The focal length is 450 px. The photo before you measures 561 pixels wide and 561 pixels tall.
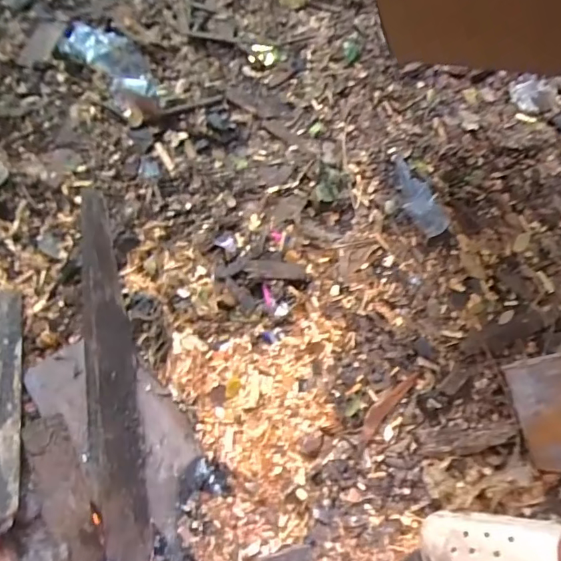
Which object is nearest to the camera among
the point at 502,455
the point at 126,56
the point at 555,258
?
the point at 502,455

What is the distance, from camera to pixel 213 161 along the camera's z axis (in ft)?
2.42

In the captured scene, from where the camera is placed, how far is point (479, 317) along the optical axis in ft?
2.20

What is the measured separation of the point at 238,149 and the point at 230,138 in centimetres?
2.3

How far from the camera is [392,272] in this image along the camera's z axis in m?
0.69

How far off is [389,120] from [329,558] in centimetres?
65.7

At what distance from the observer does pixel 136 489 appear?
0.53 m

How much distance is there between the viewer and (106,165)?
0.71 m

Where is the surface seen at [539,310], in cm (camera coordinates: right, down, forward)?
(38.1, 4.5, 67.0)

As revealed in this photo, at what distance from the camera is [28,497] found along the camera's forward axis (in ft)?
1.77

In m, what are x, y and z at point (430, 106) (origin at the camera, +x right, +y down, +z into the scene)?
(0.254, -0.294, 0.770)

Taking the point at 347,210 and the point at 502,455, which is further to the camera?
the point at 347,210

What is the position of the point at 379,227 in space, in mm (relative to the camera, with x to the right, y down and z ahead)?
(154, -82, 708)

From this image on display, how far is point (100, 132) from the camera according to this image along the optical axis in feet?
2.37

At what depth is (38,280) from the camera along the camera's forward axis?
66.5cm

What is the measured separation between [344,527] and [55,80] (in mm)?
805

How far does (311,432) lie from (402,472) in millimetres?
132

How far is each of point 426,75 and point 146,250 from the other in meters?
0.55

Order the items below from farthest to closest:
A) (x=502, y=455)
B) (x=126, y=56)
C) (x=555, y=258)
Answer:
(x=126, y=56), (x=555, y=258), (x=502, y=455)

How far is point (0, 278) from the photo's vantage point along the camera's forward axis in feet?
2.16

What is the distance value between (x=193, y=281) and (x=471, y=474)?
466 millimetres

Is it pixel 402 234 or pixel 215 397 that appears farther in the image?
pixel 402 234

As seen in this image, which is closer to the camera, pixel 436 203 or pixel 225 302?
pixel 225 302
